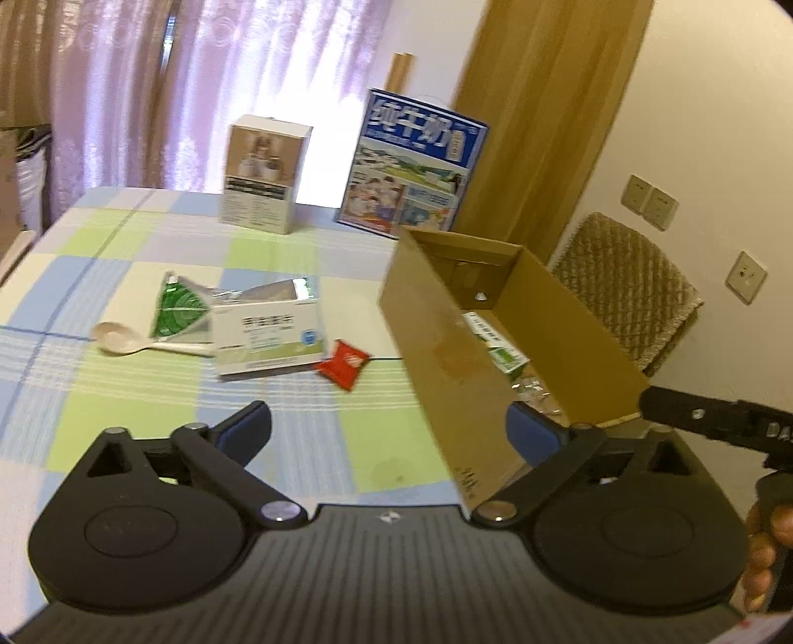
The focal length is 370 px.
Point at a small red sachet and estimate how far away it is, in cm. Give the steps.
Location: (344, 364)
Edge pixels: (330, 356), (359, 374)
Size in the image = √((359 - 330)² + (374 - 356)²) = 34 px
True size ≈ 3.7 cm
Depth = focal length · true size / size in the image = 370 · 3.7 / 34 = 40.3 cm
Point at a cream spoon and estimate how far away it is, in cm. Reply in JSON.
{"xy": [118, 340], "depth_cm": 33.0}
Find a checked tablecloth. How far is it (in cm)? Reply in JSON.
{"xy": [148, 247], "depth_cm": 47.6}
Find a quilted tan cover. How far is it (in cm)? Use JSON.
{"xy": [630, 302], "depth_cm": 73.9}
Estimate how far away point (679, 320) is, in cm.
61.0
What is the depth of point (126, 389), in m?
0.294
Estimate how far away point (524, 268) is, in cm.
53.7
